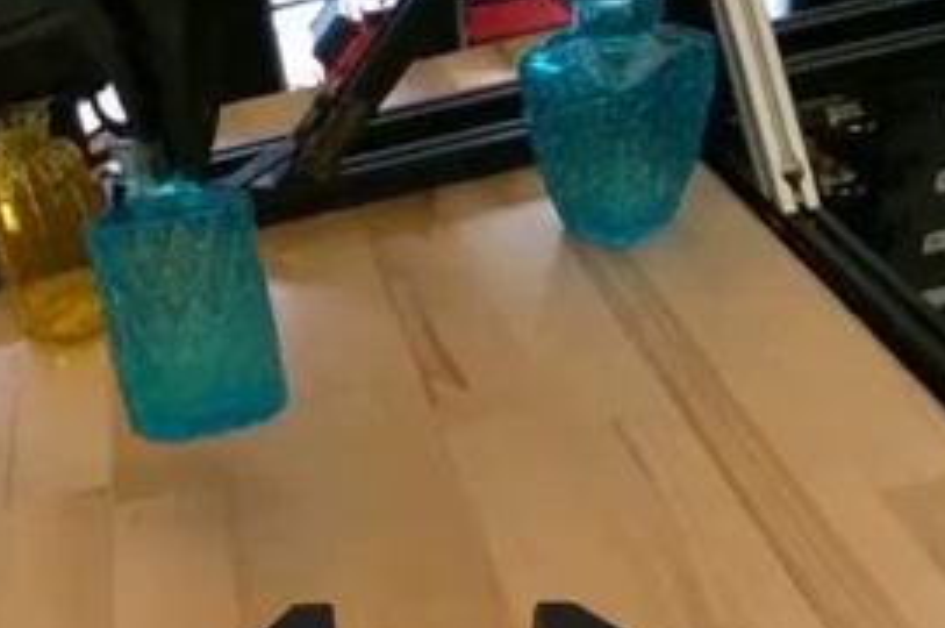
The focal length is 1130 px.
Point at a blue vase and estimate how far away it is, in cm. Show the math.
Position in the image: (618, 78)
Edge pixels: (524, 99), (709, 99)
Size in the image = 709 - 524 = 185 px
Physical size ≈ 8.4 cm
Depth = focal length * physical size / size in the image = 1130 * 8.4 / 185 = 51.3 cm
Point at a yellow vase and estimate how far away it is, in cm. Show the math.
Position in the image: (40, 190)
Edge pixels: (13, 108), (78, 336)
Size in the image = sqrt((78 - 13)^2 + (336 - 108)^2) = 237 px
Physical size ≈ 11.1 cm
Depth = focal length * physical size / size in the image = 1130 * 11.1 / 237 = 52.9 cm
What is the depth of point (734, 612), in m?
0.377
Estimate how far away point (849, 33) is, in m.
0.648
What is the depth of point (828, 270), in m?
0.515
